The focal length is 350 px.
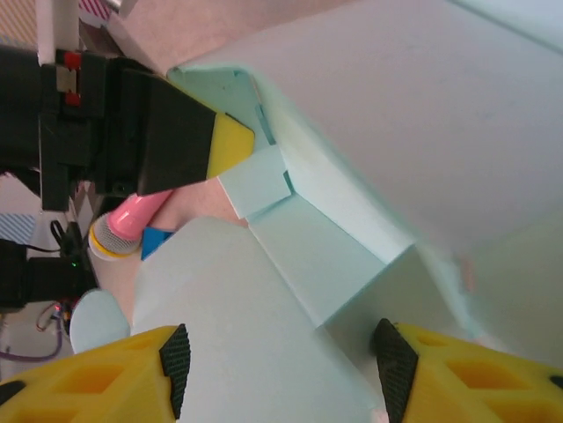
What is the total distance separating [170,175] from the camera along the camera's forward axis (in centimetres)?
17.8

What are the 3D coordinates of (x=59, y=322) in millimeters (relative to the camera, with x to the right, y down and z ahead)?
(-352, 177, 552)

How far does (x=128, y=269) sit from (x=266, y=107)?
300 millimetres

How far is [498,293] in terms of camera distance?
151mm

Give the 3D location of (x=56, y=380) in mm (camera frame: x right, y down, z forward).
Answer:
(-41, 31, 64)

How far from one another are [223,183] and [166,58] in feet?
0.860

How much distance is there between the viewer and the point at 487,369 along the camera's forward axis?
6.8 centimetres

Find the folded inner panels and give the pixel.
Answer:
(325, 247)

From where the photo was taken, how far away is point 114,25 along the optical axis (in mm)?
529

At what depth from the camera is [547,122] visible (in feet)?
0.476

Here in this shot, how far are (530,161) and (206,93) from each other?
15.5 centimetres

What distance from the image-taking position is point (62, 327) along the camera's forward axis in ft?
1.792

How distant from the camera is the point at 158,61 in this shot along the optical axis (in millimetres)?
410

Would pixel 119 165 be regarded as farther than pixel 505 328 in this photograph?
Yes

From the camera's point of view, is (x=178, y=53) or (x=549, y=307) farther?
(x=178, y=53)

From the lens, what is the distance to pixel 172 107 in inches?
6.52

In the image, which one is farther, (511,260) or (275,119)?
(275,119)

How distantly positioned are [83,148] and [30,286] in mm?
406
